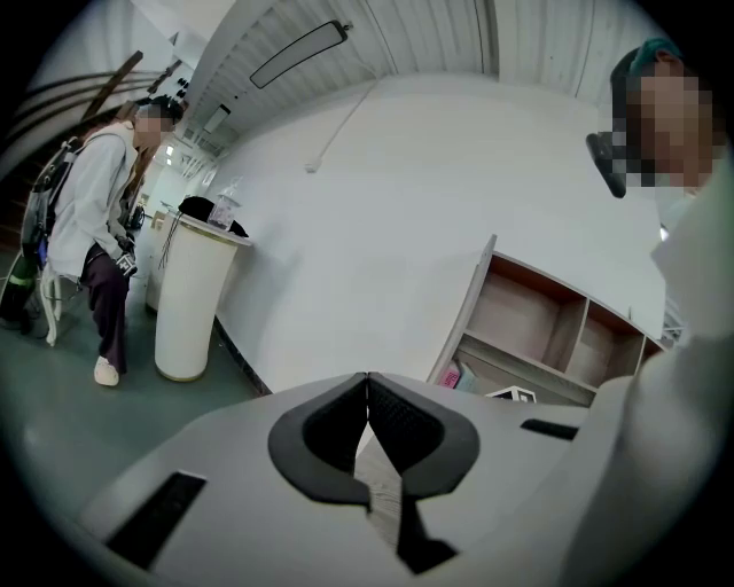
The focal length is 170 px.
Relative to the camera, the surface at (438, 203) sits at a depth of 58.6 centimeters.
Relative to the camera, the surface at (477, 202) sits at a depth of 52.8 centimeters.
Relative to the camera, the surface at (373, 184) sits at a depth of 71.8 centimeters.
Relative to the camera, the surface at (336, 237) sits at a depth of 74.2 centimeters.
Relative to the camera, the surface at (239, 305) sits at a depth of 97.7 centimeters.
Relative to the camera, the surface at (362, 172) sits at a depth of 75.5 centimeters.
